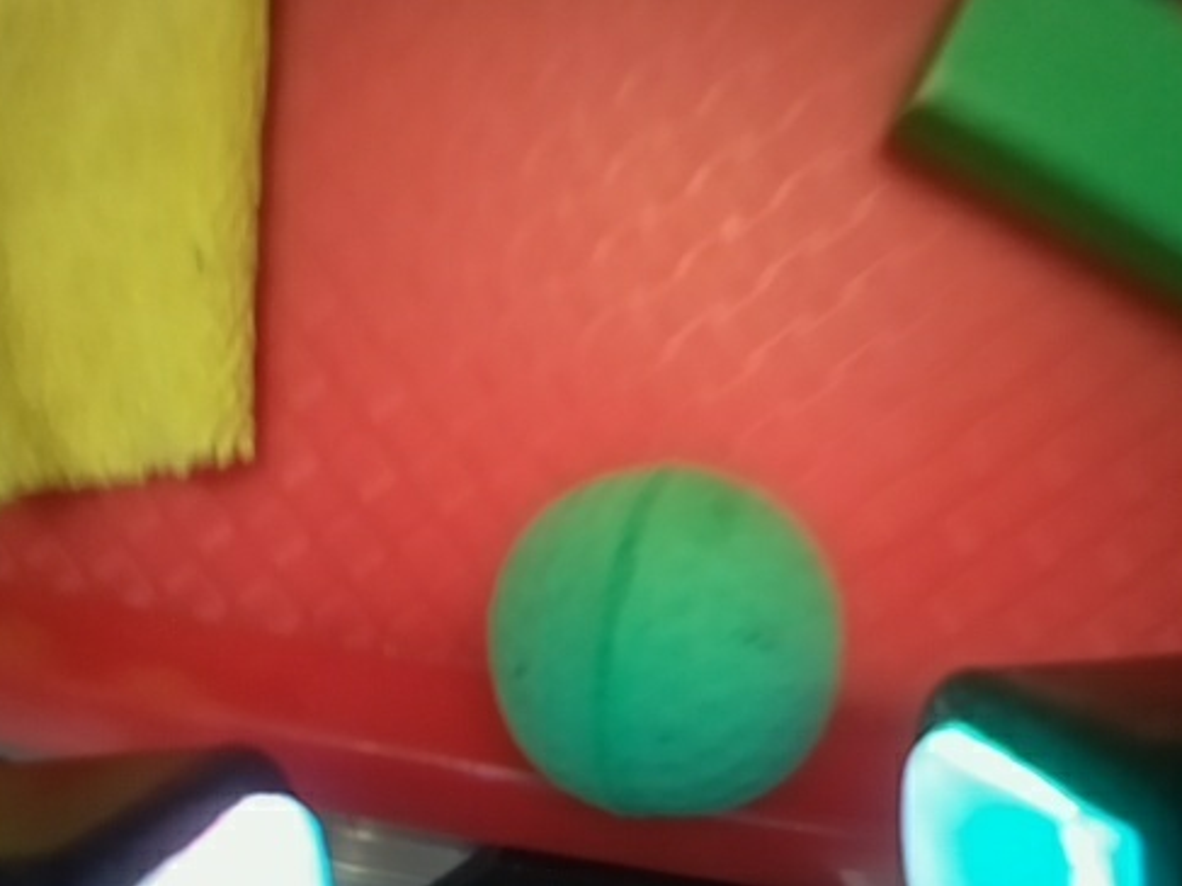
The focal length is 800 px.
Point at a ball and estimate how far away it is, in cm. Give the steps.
Location: (663, 639)
Endpoints: (665, 469), (665, 816)
Size in the image = 816 - 469 = 347 px
Physical size ~ 3.6 cm
Distance from the camera = focal length * physical size / size in the image = 800 * 3.6 / 347 = 8.3 cm
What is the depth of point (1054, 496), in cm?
11.0
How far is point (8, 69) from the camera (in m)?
0.097
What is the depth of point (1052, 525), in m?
0.110
